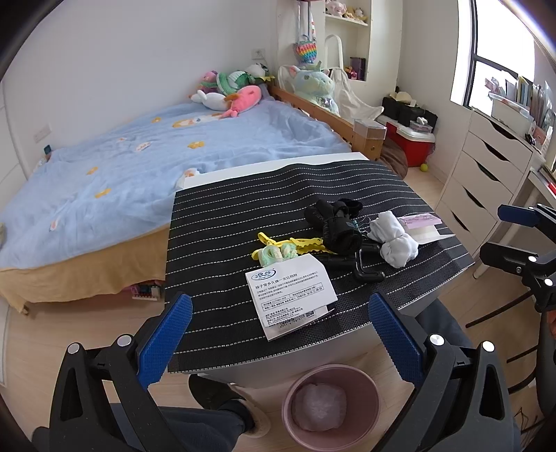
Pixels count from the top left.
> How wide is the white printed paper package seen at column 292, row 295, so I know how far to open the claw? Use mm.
66 mm
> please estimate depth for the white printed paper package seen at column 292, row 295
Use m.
0.167 m
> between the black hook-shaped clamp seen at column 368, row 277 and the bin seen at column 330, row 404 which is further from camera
the bin
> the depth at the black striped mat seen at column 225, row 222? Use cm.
29.0 cm
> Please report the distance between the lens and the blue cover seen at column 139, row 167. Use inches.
22.9 in
